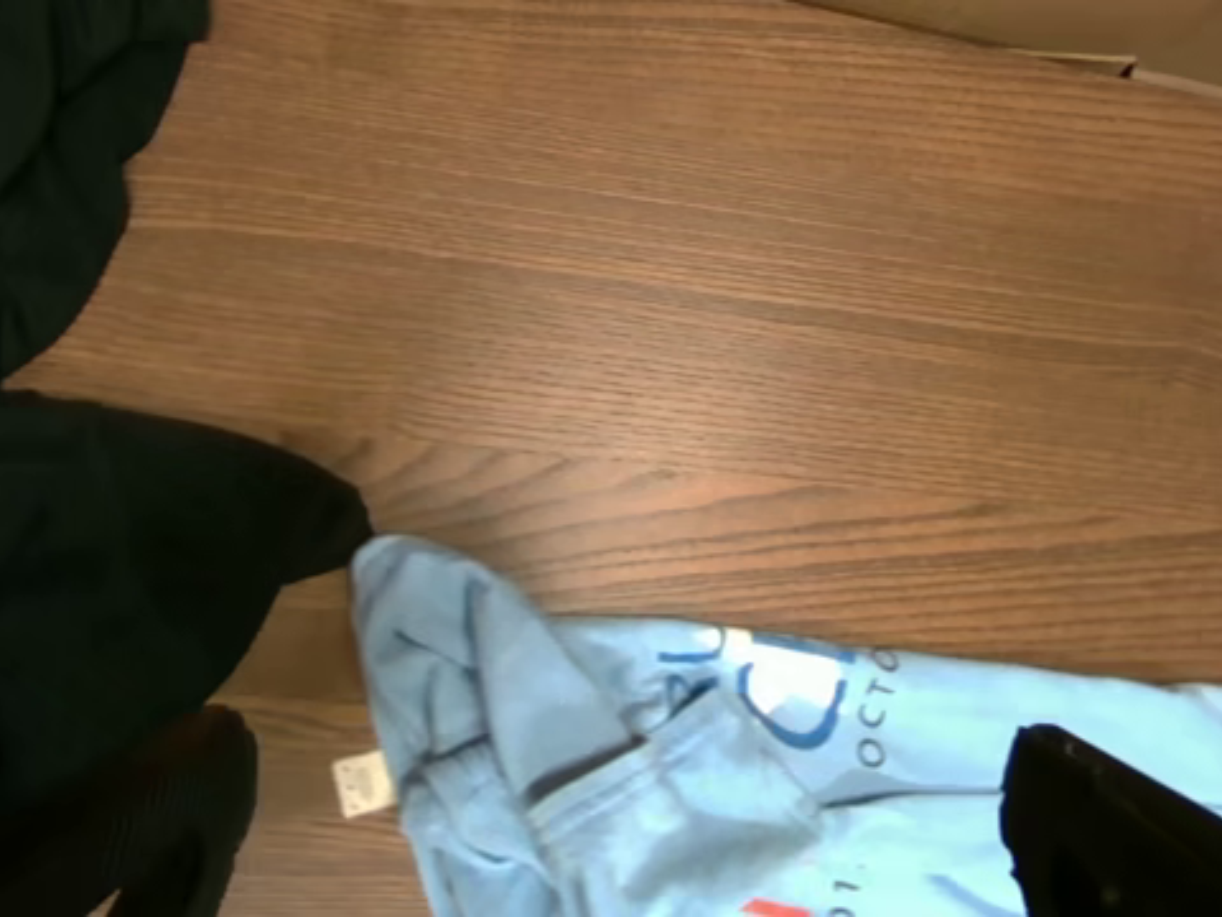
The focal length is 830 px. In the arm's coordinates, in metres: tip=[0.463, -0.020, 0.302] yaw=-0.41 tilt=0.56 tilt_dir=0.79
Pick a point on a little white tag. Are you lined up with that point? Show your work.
Little white tag: at (357, 773)
Going straight down, the gripper lands at: (491, 573)
Error right in the image ≈ -0.057 m
Error up in the image ≈ -0.095 m
Image right, in the arm's axes = (cos(yaw), sin(yaw)) = (cos(-0.41), sin(-0.41)) = (0.917, -0.399)
Image up, in the arm's axes = (-sin(yaw), cos(yaw)) = (0.399, 0.917)
Move = error right · image right + error up · image up = -0.057 · (0.917, -0.399) + (-0.095) · (0.399, 0.917) = (-0.090, -0.064) m
Goal = tip + move = (0.463, -0.020) + (-0.090, -0.064) = (0.373, -0.084) m
Distance to move = √((-0.090)² + (-0.064)²) = 0.110 m
Lined up (within 0.02 m)? 0.110 ≥ 0.02, so no
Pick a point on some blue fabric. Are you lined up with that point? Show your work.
Blue fabric: at (650, 765)
Going straight down, the gripper lands at: (491, 573)
Error right in the image ≈ 0.067 m
Error up in the image ≈ -0.080 m
Image right, in the arm's axes = (cos(yaw), sin(yaw)) = (cos(-0.41), sin(-0.41)) = (0.917, -0.399)
Image up, in the arm's axes = (-sin(yaw), cos(yaw)) = (0.399, 0.917)
Move = error right · image right + error up · image up = 0.067 · (0.917, -0.399) + (-0.080) · (0.399, 0.917) = (0.030, -0.100) m
Goal = tip + move = (0.463, -0.020) + (0.030, -0.100) = (0.493, -0.120) m
Distance to move = √(0.030² + (-0.100)²) = 0.104 m
Lined up (within 0.02 m)? 0.104 ≥ 0.02, so no
